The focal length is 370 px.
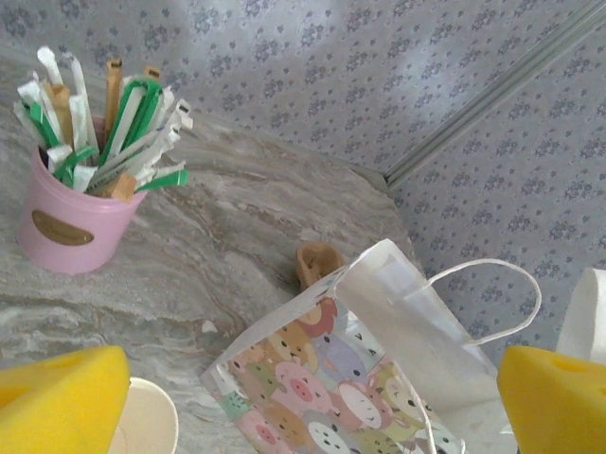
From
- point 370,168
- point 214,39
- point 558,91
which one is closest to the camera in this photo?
point 214,39

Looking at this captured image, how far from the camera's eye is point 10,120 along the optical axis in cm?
48.4

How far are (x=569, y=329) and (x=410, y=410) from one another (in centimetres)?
13.2

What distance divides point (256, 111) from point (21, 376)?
2.498 ft

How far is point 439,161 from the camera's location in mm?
1011

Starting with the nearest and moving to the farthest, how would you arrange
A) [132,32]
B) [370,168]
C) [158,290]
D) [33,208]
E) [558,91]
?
[33,208]
[158,290]
[132,32]
[558,91]
[370,168]

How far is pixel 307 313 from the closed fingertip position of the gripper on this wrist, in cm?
21.8

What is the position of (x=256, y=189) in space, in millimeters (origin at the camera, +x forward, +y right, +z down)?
(705, -97, -72)

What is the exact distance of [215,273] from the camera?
552 mm

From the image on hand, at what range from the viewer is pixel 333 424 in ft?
1.14

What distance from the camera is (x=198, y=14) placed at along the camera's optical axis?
1.926 feet

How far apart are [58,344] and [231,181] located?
14.85 inches

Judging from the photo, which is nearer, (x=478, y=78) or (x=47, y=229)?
(x=47, y=229)

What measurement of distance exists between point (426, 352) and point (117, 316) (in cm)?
35.8

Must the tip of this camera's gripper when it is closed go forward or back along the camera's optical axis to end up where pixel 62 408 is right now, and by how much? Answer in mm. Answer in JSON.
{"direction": "back", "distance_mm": 22}

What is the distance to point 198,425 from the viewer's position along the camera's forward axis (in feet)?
1.40

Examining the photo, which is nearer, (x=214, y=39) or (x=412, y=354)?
(x=412, y=354)

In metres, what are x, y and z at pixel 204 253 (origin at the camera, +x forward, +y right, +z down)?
(0.559, -0.156, 0.038)

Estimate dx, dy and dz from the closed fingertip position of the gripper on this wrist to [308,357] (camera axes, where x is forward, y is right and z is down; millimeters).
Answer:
(234, -1, 80)

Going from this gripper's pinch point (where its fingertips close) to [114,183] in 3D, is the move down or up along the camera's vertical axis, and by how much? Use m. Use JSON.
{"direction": "up", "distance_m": 0.075}

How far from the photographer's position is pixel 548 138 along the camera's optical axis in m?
0.81

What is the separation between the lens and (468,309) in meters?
0.90

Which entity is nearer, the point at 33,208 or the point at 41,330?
the point at 33,208

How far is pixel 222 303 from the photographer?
531 millimetres

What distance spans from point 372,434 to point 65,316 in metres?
0.34

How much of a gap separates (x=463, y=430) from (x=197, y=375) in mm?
308

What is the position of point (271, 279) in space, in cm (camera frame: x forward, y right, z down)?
(61.1, -6.0, 8.5)
